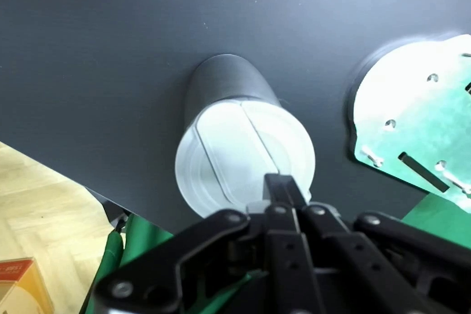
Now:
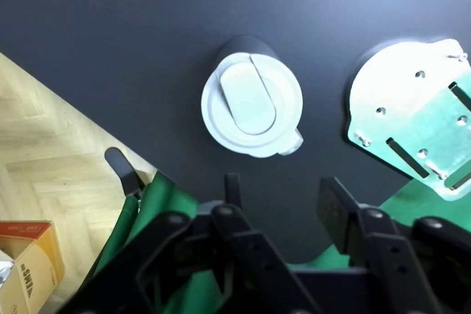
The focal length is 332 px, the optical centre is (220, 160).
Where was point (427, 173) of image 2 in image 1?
[447, 187]
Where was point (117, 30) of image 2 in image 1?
[65, 60]
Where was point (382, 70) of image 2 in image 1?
[388, 77]
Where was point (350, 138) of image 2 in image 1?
[358, 158]
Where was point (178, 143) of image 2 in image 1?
[157, 183]
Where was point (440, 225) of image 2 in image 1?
on the gripper
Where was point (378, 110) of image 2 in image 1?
[387, 123]
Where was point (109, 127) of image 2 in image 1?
[72, 174]
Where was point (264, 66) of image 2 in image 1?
[260, 117]
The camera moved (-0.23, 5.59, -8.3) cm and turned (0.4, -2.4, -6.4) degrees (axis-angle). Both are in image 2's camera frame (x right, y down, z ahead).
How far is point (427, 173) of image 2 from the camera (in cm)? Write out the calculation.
Same point in image 1: (447, 187)
Lens distortion: small
Without the rotation = (447, 187) rotated by (-0.4, 2.4, 6.4) degrees = (463, 217)
Shift in y = 217 - 173 = 44 px
Pixels from centre = 217 - 160 = 57 px
Depth = (focal length · move down - pixels from centre · move ahead) / shift = (332 · 5.59 - 57 · (-8.3)) / 44 = (1855.88 - (-473.1)) / 44 = 2328.98 / 44 = 52.9 cm
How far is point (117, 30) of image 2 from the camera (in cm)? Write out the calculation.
Same point in image 1: (65, 60)
Lens distortion: small
Without the rotation = (65, 60) rotated by (-0.4, 2.4, 6.4) degrees = (94, 49)
Shift in x = 94 - 117 = -23 px
Pixels from centre = 94 - 220 = -126 px
Depth = (focal length · move right - pixels from centre · move ahead) / shift = (332 · (-0.23) - (-126) · (-8.3)) / (-23) = (-76.36 - 1045.8) / (-23) = -1122.16 / (-23) = 48.8 cm
